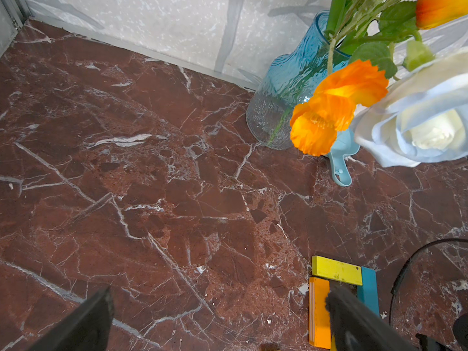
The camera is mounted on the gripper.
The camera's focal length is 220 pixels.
Prompt: The orange block at (319, 335): how do the jaws need to move on all three axes to get there? No need to be exact.
Response: right: 0.15 m / down: 0.25 m / forward: 0.12 m

Prompt: How far across, left or right, is the teal bar at (367, 290) from the jaws? No need to be exact.
Response: right: 0.25 m

Prompt: Is the yellow bar at (330, 269) within a radius of 0.6 m around the gripper fingertips? Reply YES or NO.
Response: YES

